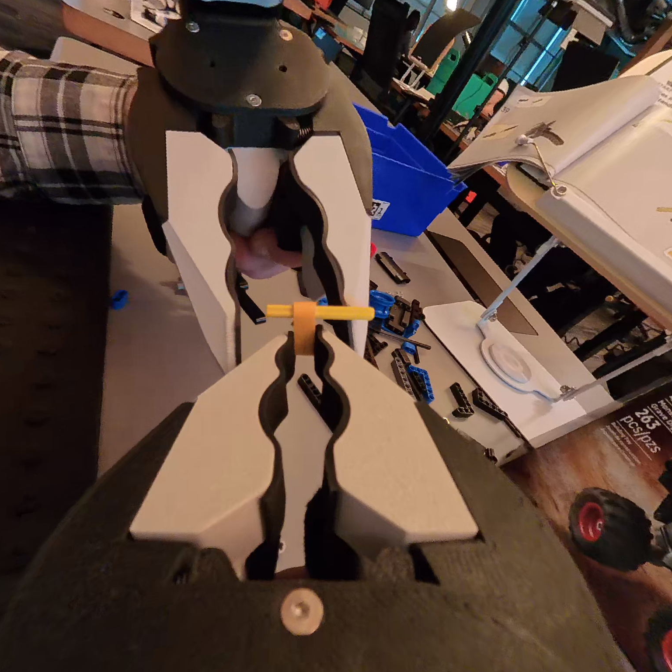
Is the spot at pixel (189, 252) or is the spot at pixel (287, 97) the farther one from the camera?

The spot at pixel (287, 97).

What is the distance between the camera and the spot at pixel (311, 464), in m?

0.241 metres.

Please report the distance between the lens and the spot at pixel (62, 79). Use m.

0.229 metres.

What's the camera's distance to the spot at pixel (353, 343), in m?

0.137 metres.

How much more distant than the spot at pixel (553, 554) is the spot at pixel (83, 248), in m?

0.191 metres.

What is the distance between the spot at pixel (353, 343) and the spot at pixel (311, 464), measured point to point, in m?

0.138 metres.

